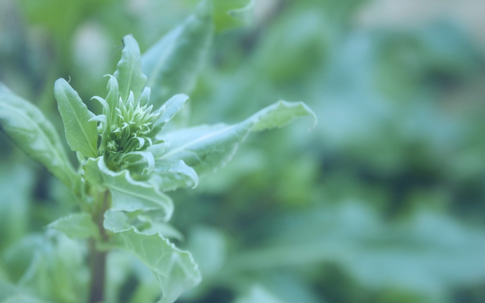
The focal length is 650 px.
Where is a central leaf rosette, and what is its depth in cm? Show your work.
Pixel: (130, 133)
Edge pixels: (109, 165), (146, 104)
Size in the image = sqrt((146 - 109)**2 + (165 - 104)**2) = 71 px
Actual size ~ 2.4 cm
Distance from the camera = focal length * actual size / size in the image = 650 * 2.4 / 71 = 22.0 cm
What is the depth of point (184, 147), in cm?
23.4
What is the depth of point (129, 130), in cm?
21.6
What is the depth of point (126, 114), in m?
0.22
